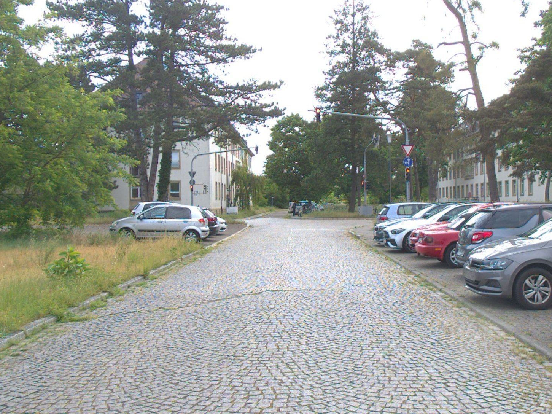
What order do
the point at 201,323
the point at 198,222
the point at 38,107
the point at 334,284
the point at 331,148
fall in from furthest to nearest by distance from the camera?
the point at 331,148 → the point at 198,222 → the point at 38,107 → the point at 334,284 → the point at 201,323

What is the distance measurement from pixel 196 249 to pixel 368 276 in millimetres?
9472

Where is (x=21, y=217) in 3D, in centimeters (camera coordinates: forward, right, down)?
(2226, -895, 34)

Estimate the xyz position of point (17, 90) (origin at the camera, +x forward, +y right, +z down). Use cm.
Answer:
(2360, -966, -415)

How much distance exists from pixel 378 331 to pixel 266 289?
13.0 ft

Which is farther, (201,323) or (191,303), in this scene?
(191,303)

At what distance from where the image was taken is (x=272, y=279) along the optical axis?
12.5 metres

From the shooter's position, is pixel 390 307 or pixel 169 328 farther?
pixel 390 307

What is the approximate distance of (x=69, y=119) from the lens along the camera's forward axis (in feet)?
79.8

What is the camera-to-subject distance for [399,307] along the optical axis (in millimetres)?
8894

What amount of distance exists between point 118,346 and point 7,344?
1379mm

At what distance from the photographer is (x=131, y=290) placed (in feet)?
38.9

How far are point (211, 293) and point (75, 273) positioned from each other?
8.36ft

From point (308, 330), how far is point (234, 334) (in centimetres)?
88

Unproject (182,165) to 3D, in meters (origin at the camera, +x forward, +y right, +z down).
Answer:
(73.06, -11.03, -4.66)

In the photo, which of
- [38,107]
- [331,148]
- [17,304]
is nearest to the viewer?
[17,304]

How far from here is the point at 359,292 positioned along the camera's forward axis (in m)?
10.5

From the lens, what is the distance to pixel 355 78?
6370cm

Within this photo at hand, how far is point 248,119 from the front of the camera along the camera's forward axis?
45759 millimetres

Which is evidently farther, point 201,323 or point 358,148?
point 358,148

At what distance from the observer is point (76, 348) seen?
7035mm

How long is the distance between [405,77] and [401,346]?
197 feet

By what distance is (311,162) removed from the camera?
7865cm
